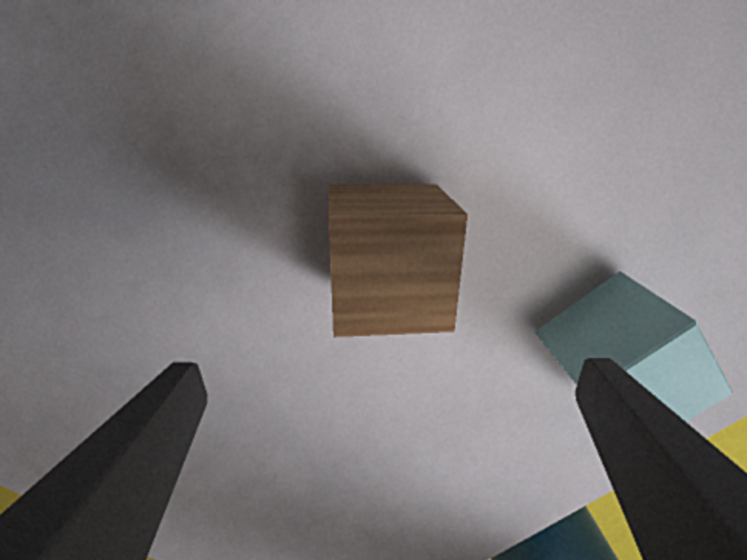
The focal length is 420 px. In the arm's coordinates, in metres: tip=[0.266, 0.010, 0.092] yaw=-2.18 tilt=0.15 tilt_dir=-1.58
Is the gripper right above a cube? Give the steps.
Cube: pixel (394, 258)
Where the gripper would land: (375, 305)
Gap right in the picture: about 0.006 m
Gap up in the picture: about 0.016 m
Picture right, in the arm's axes = (cos(yaw), sin(yaw)) = (cos(-2.18), sin(-2.18)) = (-0.572, -0.820)
Picture up, in the arm's axes = (-sin(yaw), cos(yaw)) = (0.820, -0.572)
Move = gap right * picture right + gap up * picture up = 0.006 * (-0.572, -0.820) + 0.016 * (0.820, -0.572) = (0.010, -0.014) m
Target = tip + move = (0.266, 0.010) + (0.010, -0.014) = (0.276, -0.004) m
Distance to move = sqrt(0.010^2 + (-0.014)^2) = 0.017 m
Lined up (within 0.02 m)? 0.017 < 0.02, so yes
